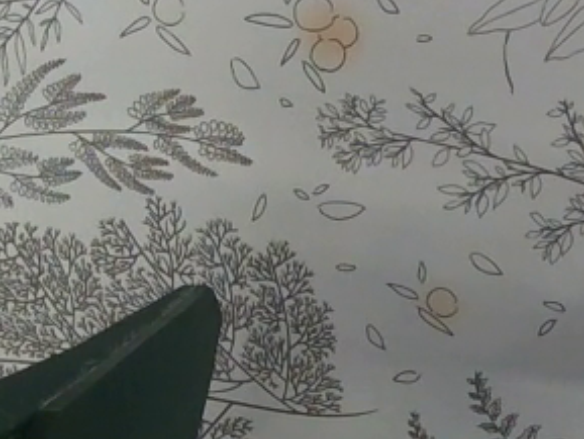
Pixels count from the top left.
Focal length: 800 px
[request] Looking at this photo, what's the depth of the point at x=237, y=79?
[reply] Roughly 19.0 centimeters from the viewpoint.
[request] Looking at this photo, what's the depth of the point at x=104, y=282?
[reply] Roughly 21.9 centimeters from the viewpoint.
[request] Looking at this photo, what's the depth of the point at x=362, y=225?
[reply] Roughly 18.6 centimeters from the viewpoint.
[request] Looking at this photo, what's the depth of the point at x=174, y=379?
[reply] Roughly 13.2 centimeters from the viewpoint.
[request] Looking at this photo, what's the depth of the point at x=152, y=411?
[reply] Roughly 12.2 centimeters from the viewpoint.
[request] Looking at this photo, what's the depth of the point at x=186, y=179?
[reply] Roughly 20.2 centimeters from the viewpoint.
